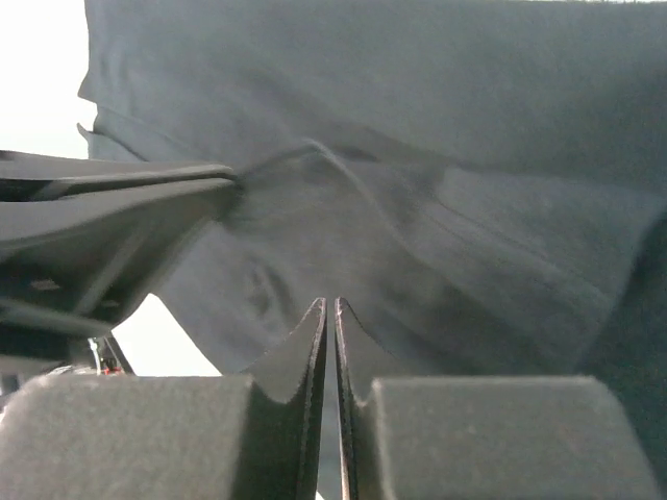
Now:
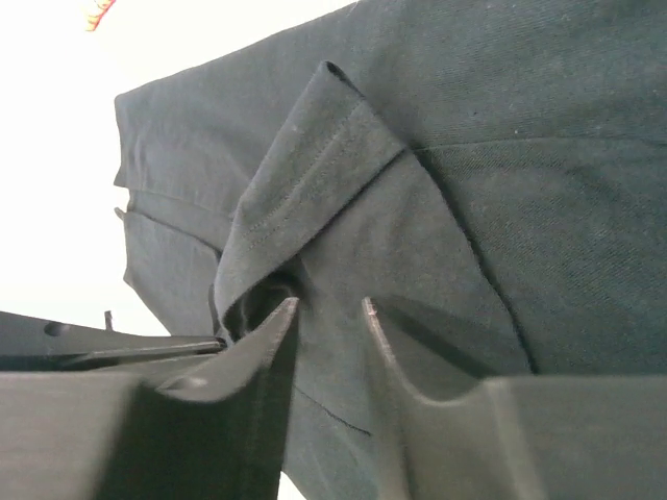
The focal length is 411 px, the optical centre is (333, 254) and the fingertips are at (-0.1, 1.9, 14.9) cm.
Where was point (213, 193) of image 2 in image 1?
[243, 158]
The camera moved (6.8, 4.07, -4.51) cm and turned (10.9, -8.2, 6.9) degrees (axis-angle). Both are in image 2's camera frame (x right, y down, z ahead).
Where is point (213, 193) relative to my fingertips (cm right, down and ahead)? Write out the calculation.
Match in image 1: (243, 158)
Lens distortion: small
Corrected for the turn = (243, 158) rotated by (-10.9, 8.2, -6.9) degrees = (299, 246)
Shift in x = 299 − 213 = 86 px
Pixels from centre = 299 − 333 = -34 px
Depth = (focal length × move right − pixels from centre × move ahead) / shift = (411 × 6.8 − (-34) × (-4.51)) / 86 = (2794.8 − 153.34) / 86 = 2641.46 / 86 = 30.7 cm
Right of the camera = (x − centre x) × depth / focal length = (213 − 333) × 30.7 / 411 = -9.0 cm
Down from the camera = (y − centre y) × depth / focal length = (193 − 254) × 30.7 / 411 = -4.6 cm
Offset = (right, down, depth) − fingertips = (-9.0, -4.6, 30.7) − (-0.1, 1.9, 14.9) = (-8.9, -6.5, 15.8) cm
Would the fingertips close on that exact spot? no
